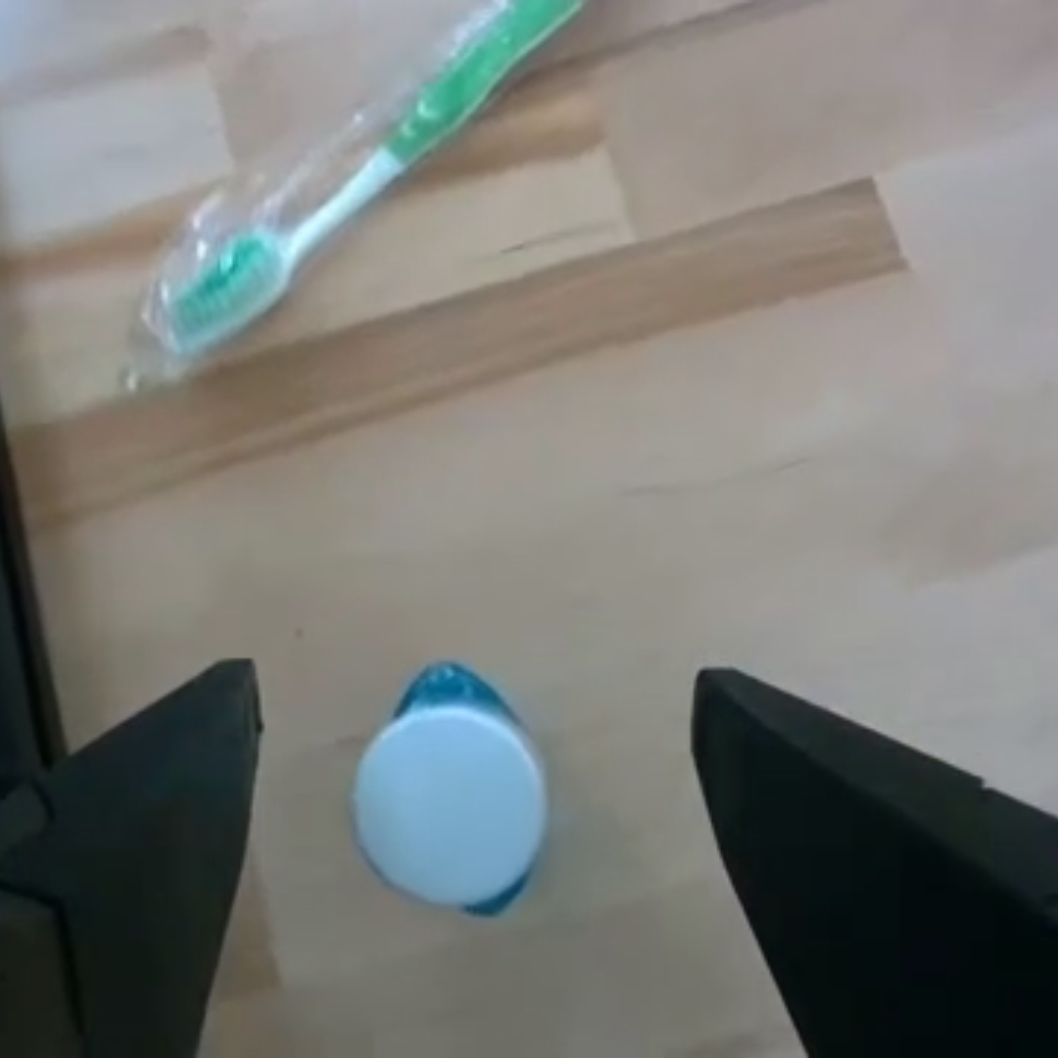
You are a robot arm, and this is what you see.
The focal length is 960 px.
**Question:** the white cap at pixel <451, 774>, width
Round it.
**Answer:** 2 cm.

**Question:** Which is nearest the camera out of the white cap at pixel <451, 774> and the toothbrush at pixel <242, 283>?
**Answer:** The white cap.

